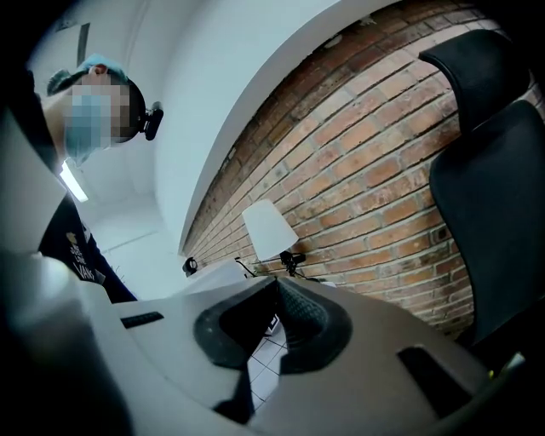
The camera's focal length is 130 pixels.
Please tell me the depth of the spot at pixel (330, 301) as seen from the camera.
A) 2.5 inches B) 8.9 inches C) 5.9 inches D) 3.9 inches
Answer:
A) 2.5 inches
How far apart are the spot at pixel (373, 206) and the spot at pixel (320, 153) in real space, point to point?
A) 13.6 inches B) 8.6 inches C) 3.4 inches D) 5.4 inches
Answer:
B) 8.6 inches
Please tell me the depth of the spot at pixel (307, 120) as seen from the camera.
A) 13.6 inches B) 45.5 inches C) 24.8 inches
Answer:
A) 13.6 inches
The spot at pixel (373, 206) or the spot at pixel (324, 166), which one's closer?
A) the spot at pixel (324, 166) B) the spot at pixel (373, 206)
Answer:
B) the spot at pixel (373, 206)
